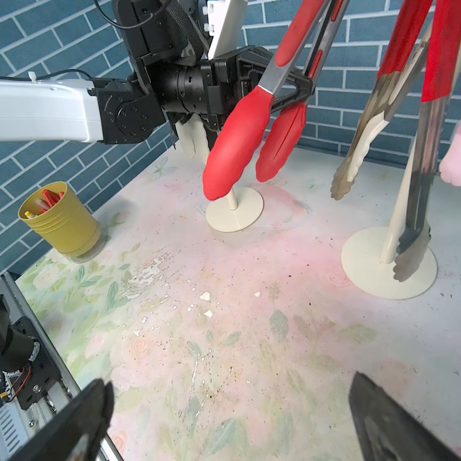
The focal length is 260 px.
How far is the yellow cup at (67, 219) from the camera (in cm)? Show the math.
True size ≈ 10.9 cm
Edge pixels: (48, 241), (81, 203)
Apparent size = √((81 - 48)² + (241 - 203)²) = 50 px
Depth = focal length · true size / apparent size = 260 · 10.9 / 50 = 56.7 cm
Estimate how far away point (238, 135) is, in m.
0.212
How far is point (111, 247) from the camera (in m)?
0.660
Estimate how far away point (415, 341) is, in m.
0.368
